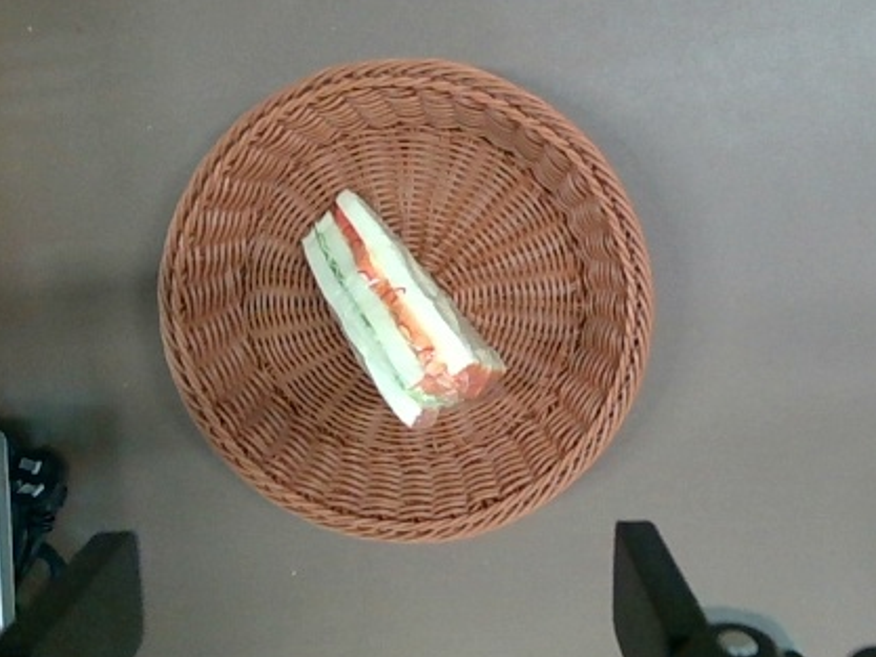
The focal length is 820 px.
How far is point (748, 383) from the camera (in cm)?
55.0
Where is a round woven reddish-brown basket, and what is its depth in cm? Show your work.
Location: (248, 183)
Opposite edges: (158, 301), (650, 301)
Apparent size = 650 - 158 = 492 px
Physical size ≈ 29.1 cm
Depth = focal length × physical size / apparent size = 820 × 29.1 / 492 = 48.5 cm
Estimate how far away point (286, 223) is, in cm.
51.5
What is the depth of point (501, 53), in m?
0.517
